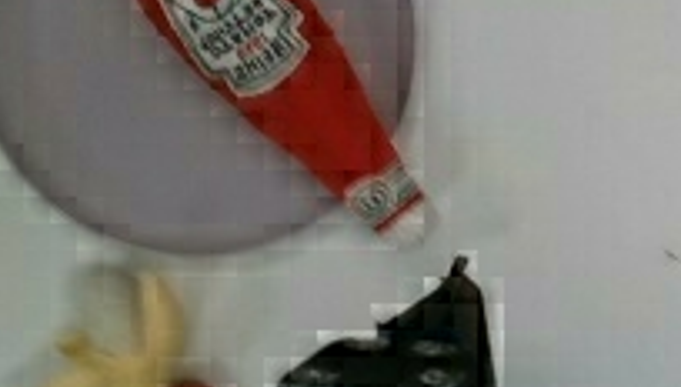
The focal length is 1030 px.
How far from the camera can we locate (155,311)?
57.5 cm

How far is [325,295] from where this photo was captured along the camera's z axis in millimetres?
581

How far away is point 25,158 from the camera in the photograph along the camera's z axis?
0.57m

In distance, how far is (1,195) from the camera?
58.0 cm

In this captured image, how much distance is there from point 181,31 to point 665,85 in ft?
0.87

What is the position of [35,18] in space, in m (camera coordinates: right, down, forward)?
(-0.162, -0.094, 0.559)

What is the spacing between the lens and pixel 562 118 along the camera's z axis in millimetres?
564

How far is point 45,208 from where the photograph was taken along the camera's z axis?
0.58 m

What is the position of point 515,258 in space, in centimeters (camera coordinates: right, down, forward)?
(9.8, 3.7, 57.1)

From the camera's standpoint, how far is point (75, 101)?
1.869 ft

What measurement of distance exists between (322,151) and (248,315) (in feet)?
0.36

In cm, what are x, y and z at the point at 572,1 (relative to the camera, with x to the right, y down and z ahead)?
(12.8, -10.6, 55.7)

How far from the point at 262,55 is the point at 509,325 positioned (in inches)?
7.99

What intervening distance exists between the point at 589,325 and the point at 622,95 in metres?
0.13

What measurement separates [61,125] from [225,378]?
0.17 m

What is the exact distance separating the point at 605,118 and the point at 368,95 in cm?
13.4

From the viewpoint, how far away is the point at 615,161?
0.57 meters

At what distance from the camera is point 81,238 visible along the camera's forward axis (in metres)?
0.58
